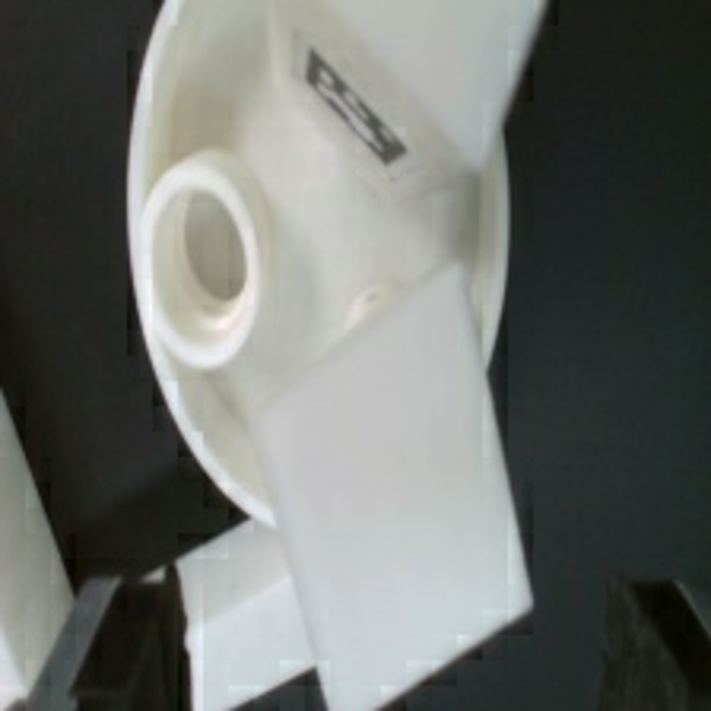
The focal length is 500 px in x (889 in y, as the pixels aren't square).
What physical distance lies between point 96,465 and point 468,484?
0.152 m

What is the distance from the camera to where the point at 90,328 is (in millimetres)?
172

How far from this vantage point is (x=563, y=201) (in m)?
0.164

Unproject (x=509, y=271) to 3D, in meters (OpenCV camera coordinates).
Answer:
(0.050, -0.015, 0.169)

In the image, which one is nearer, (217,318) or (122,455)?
(217,318)

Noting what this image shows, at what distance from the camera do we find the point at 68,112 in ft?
0.519

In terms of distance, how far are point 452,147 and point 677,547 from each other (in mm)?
168

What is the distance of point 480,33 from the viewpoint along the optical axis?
6.8cm

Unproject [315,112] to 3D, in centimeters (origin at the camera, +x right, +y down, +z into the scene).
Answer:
(-1.1, -3.4, 12.7)

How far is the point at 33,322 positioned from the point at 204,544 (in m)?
0.072

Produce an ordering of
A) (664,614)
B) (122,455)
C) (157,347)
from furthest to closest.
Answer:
(122,455) > (157,347) > (664,614)

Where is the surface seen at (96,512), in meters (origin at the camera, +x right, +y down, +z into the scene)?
(-0.097, 0.034, 0.185)

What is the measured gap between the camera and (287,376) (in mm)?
168

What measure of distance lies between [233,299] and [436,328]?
0.105 m

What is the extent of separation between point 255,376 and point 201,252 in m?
0.028

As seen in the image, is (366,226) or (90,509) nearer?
(366,226)

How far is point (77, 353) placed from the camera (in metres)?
0.173

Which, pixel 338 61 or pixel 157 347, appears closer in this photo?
pixel 338 61

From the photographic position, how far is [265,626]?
0.158 metres

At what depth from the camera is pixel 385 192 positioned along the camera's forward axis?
14.0 cm

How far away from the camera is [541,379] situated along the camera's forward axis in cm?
17.6

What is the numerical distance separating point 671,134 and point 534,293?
0.050 m

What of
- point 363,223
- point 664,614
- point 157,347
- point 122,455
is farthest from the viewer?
point 122,455
